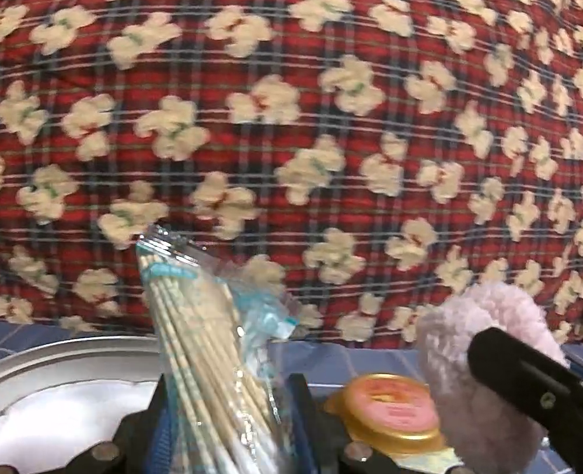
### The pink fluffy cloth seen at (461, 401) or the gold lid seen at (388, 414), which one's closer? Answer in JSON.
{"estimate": "pink fluffy cloth"}

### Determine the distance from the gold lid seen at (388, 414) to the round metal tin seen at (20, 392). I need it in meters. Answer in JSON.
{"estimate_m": 0.306}

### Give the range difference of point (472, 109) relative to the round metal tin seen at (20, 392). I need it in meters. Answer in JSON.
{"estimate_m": 0.224}

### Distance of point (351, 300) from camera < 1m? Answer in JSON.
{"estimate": true}

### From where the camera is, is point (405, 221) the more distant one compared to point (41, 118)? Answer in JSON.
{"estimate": true}

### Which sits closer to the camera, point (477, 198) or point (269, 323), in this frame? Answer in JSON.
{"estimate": "point (269, 323)"}

